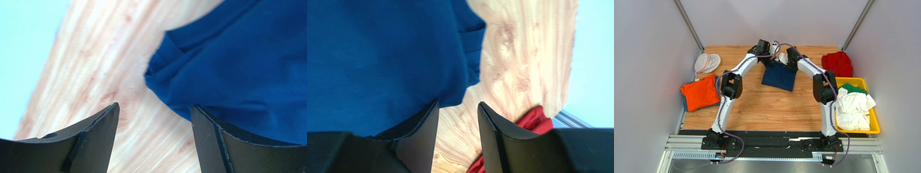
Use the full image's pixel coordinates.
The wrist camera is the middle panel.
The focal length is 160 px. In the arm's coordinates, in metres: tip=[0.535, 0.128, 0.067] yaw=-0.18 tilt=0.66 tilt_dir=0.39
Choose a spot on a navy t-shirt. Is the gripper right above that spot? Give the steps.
Navy t-shirt: pixel (379, 61)
Going straight down, the gripper lands at: (446, 92)
Gap right in the image: about -0.054 m
Gap up in the image: about 0.044 m
Image right, in the arm's axes = (cos(yaw), sin(yaw)) = (cos(-0.18), sin(-0.18)) = (0.984, -0.179)
Image up, in the arm's axes = (-sin(yaw), cos(yaw)) = (0.179, 0.984)
Move = gap right * image right + gap up * image up = -0.054 * (0.984, -0.179) + 0.044 * (0.179, 0.984) = (-0.045, 0.053) m
New position = tip + move = (0.535, 0.128) + (-0.045, 0.053) = (0.490, 0.181) m
Length of the move = sqrt((-0.045)^2 + 0.053^2) = 0.070 m
Lined up (within 0.02 m)? 0.070 >= 0.02, so no
